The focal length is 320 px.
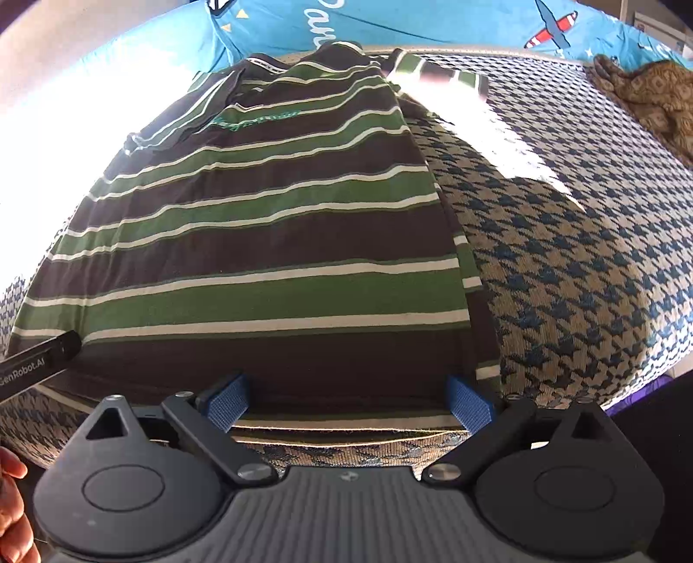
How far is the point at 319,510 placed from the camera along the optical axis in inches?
1.84

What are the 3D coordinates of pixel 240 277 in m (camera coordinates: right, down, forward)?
(-0.064, -0.014, 0.183)

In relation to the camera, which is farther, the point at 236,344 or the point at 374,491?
the point at 236,344

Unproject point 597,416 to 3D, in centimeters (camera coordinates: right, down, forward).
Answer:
(7.0, 3.2, 6.6)

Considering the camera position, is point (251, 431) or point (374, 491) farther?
point (251, 431)

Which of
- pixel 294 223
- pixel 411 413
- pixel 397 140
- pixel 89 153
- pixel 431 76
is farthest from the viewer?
pixel 89 153

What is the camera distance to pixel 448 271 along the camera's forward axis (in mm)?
169

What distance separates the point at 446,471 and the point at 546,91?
49.6cm

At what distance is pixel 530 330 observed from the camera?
0.16 m

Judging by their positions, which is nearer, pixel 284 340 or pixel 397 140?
pixel 284 340

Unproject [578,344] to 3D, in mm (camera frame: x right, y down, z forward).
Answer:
(138, 26, 156)

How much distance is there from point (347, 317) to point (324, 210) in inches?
3.18

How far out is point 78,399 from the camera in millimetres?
156

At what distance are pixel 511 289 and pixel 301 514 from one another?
0.16 metres

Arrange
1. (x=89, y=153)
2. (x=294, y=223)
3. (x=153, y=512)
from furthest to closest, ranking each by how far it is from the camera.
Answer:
(x=89, y=153), (x=294, y=223), (x=153, y=512)

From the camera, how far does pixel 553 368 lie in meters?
0.16

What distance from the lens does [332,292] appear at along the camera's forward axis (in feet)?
0.56

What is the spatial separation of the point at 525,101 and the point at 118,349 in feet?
1.58

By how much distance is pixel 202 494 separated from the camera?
0.05 meters

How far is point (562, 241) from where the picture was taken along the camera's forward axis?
18.1 centimetres

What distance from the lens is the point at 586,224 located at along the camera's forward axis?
18.7 cm

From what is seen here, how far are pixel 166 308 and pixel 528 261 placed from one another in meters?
0.23

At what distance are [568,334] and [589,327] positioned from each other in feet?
0.06
